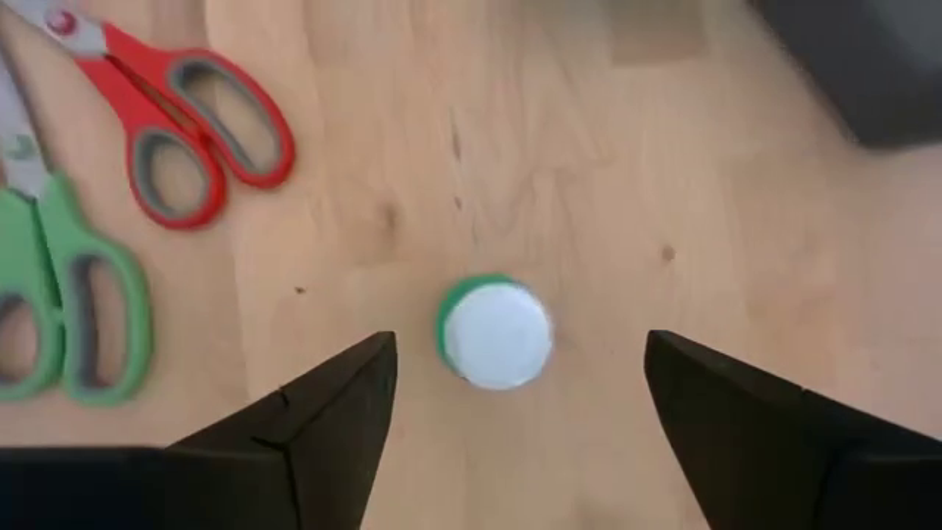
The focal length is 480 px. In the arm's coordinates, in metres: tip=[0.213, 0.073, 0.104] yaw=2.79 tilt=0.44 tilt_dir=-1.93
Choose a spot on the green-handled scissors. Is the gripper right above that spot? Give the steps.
Green-handled scissors: pixel (50, 245)
Where the gripper would land: (495, 324)
Offset right in the picture: about -0.192 m
Offset up in the picture: about 0.033 m
Picture right, in the arm's axes = (cos(yaw), sin(yaw)) = (cos(2.79), sin(2.79)) = (-0.939, 0.344)
Picture up, in the arm's axes = (-sin(yaw), cos(yaw)) = (-0.344, -0.939)
Move = offset right * picture right + offset up * picture up = -0.192 * (-0.939, 0.344) + 0.033 * (-0.344, -0.939) = (0.169, -0.097) m
Target = tip + move = (0.213, 0.073) + (0.169, -0.097) = (0.382, -0.024) m
Distance to move = sqrt(0.169^2 + (-0.097)^2) = 0.195 m
Lined up (within 0.02 m)? 0.195 >= 0.02, so no
